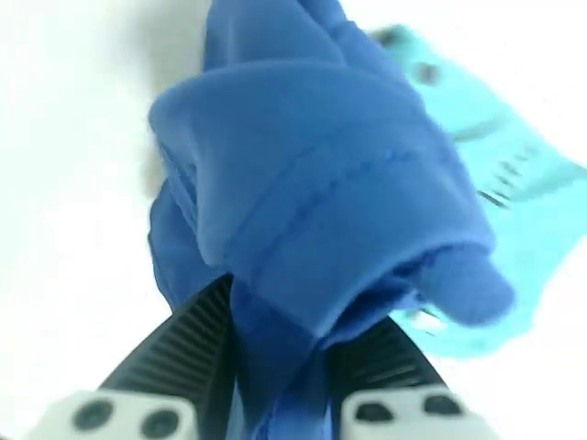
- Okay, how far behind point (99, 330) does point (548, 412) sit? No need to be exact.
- 0.07 metres.
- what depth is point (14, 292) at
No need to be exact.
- 0.23 metres.
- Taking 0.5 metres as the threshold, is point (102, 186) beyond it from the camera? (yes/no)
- No.
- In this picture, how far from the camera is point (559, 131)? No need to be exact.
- 0.23 metres.
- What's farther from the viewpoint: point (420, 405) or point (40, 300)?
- Point (40, 300).
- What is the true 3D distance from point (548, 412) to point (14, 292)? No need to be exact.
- 0.36 metres.
